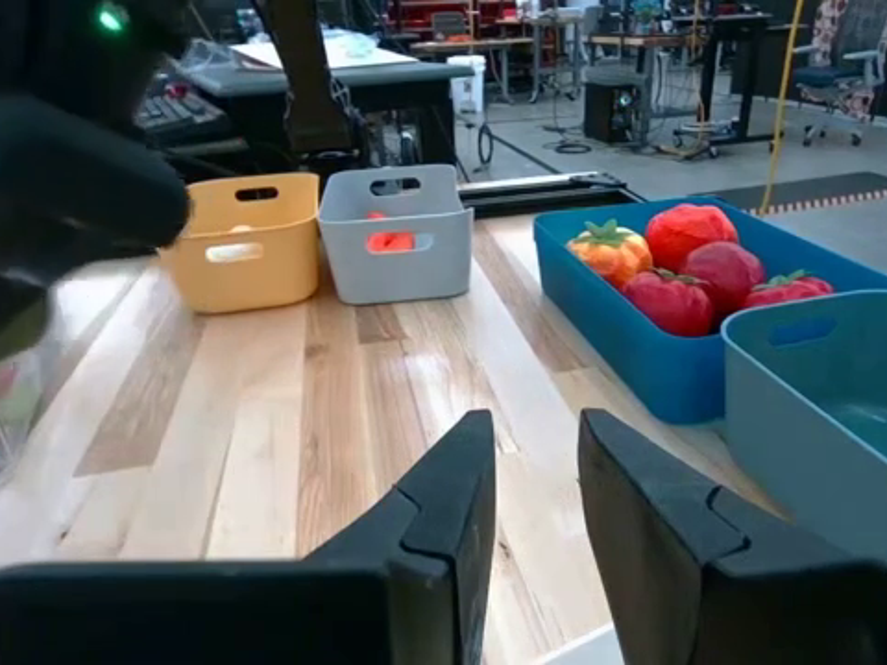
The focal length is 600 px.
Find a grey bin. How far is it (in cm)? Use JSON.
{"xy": [411, 193], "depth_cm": 68.5}
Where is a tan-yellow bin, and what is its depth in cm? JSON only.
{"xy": [239, 261], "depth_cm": 51.5}
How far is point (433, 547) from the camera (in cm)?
6.0
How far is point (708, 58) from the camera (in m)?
4.876
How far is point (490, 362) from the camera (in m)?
0.452
